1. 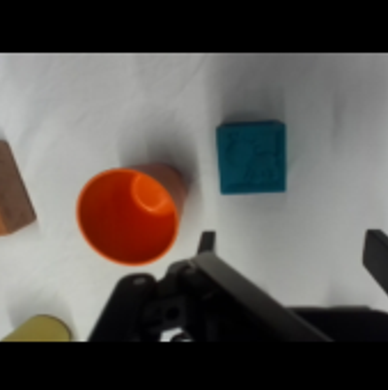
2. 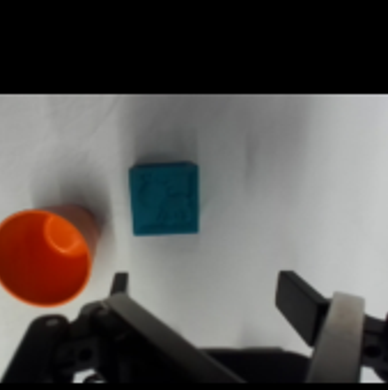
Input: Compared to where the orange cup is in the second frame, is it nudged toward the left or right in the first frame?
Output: right
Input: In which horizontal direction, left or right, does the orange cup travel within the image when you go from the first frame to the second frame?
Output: left
